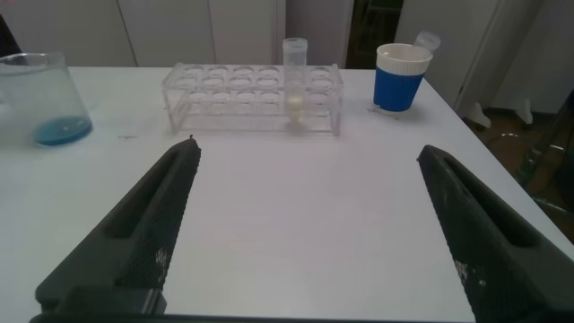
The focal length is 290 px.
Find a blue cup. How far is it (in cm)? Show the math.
Location: (404, 58)
Opposite edges: (400, 111), (405, 44)
Apparent size = √((405 - 400)² + (111 - 44)²) = 67 px
Physical size ≈ 10.3 cm
Depth = focal length × physical size / apparent size = 290 × 10.3 / 67 = 44.6 cm
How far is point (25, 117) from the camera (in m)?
0.36
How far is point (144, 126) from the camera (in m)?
0.43
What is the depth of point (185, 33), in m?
1.30
